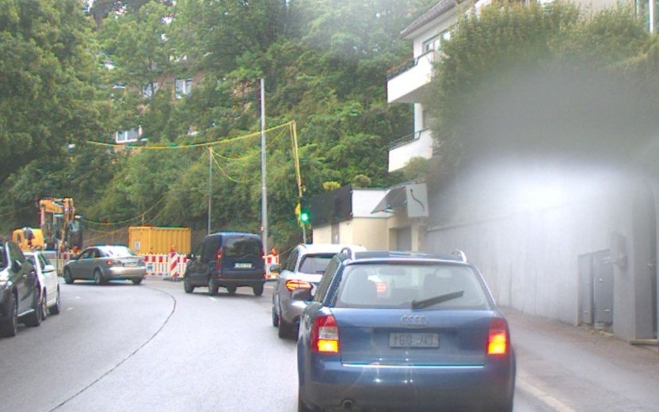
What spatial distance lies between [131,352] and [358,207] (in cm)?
2879

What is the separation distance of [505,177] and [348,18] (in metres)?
29.9

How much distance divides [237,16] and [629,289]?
51.8 meters

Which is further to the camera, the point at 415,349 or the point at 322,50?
the point at 322,50

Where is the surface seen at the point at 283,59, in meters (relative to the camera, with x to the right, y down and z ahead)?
(-2.37, -7.32, 67.84)

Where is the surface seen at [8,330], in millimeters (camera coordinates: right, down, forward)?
(-5498, 2052, 22457)

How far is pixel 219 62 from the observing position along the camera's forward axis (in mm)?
72207

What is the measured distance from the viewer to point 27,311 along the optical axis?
78.8 feet

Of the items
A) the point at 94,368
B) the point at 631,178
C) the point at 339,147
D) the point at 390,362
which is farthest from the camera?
the point at 339,147

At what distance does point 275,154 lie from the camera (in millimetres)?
60620

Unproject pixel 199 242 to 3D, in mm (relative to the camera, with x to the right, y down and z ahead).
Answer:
(-6465, 1756, 64857)

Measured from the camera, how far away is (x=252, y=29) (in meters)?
69.2

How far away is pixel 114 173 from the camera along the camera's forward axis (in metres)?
76.0

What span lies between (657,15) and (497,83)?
419 centimetres

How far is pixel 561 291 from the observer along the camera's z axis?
22654 millimetres

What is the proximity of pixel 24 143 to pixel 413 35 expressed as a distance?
73.3 ft

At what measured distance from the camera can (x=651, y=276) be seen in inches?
707

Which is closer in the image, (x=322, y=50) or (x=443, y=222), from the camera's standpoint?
(x=443, y=222)

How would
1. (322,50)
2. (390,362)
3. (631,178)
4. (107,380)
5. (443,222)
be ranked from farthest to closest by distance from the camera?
(322,50)
(443,222)
(631,178)
(107,380)
(390,362)

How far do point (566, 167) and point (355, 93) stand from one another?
36068 millimetres

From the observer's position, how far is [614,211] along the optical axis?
64.9ft

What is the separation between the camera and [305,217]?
4941 centimetres

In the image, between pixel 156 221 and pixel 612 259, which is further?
pixel 156 221
